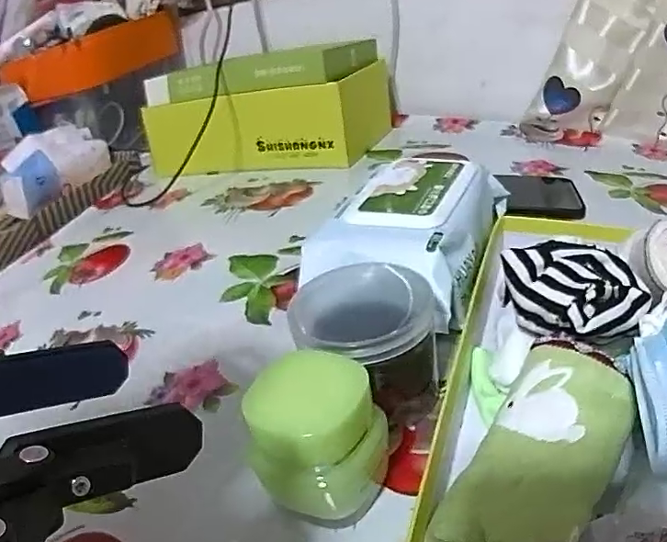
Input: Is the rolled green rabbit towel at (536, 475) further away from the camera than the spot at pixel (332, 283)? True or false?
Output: False.
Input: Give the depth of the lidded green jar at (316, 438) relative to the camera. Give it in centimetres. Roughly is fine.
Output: Depth: 20 centimetres.
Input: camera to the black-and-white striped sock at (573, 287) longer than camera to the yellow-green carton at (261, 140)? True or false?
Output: False.
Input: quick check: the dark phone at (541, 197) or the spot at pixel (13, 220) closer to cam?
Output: The dark phone at (541, 197) is nearer the lens.
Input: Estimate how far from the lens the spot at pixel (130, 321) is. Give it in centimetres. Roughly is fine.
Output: That's 41 centimetres.
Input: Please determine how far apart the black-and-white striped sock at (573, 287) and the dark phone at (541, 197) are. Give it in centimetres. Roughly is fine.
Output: I get 26 centimetres.
